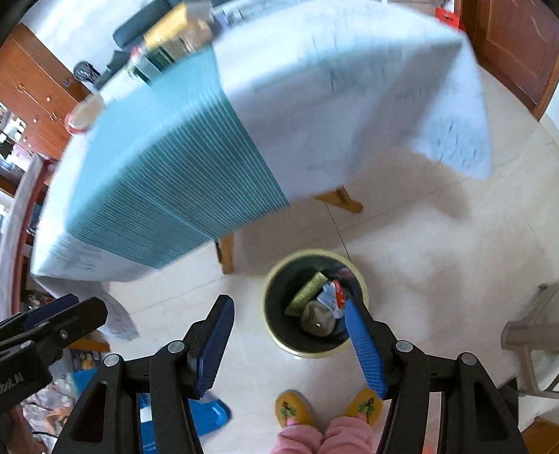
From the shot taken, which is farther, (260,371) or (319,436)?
(260,371)

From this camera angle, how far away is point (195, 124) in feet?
0.517

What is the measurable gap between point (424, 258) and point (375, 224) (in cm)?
20.2

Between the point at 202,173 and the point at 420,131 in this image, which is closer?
the point at 202,173

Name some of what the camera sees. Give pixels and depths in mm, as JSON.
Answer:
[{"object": "overhanging cloth", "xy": [172, 181], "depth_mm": 196}]

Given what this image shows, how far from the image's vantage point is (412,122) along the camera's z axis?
219 mm

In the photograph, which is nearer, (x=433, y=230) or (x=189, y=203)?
(x=189, y=203)

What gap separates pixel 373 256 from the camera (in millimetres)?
697

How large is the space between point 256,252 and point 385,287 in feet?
1.503

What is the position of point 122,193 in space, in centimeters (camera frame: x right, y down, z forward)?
(-14.8, -3.5, 18.2)

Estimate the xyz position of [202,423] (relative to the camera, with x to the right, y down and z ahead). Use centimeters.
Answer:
(-27.2, 64.8, 54.3)

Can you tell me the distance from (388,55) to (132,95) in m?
0.325

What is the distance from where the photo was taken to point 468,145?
0.210 metres

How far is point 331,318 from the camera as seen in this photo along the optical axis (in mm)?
643

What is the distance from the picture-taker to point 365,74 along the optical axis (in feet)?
0.497

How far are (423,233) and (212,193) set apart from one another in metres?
0.698

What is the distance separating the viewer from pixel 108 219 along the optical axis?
199mm

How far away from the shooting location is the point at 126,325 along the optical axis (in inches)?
15.08
